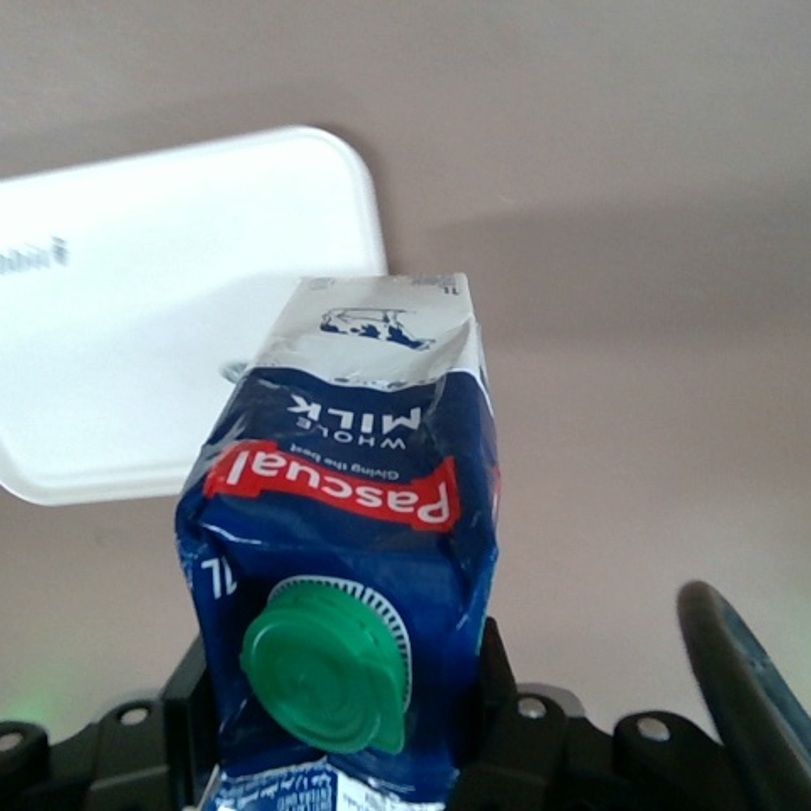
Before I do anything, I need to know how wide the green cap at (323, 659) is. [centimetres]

Around 2.9cm, I'd say.

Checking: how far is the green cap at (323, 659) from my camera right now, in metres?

It's about 0.112m away.

